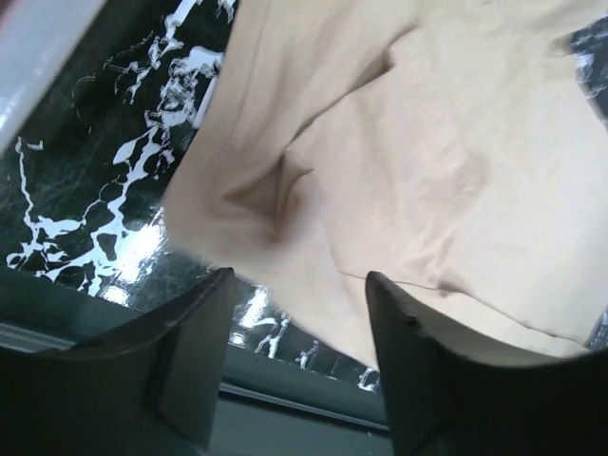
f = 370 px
1. Depth reading at the spot at 579,300?
A: 50.6 cm
B: 13.4 cm
C: 32.5 cm
D: 20.8 cm
A
2. the spot at 539,193 or the spot at 249,304 nearer to camera
A: the spot at 539,193
B: the spot at 249,304
B
3. Which has the larger depth value, the spot at 268,338 or the spot at 243,112?
A: the spot at 268,338
B: the spot at 243,112
A
4. Report the depth value at the spot at 194,325.
A: 5.2 cm
B: 30.0 cm
C: 9.3 cm
D: 16.7 cm
C
5. How far away from the viewer does the spot at 563,85 sit?
A: 22.4 cm
B: 8.9 cm
C: 14.2 cm
D: 35.4 cm
D
6. What is the direct line distance between the spot at 268,338 and the spot at 579,300?
A: 25.5 cm
B: 14.1 cm
C: 83.8 cm
D: 46.3 cm
D
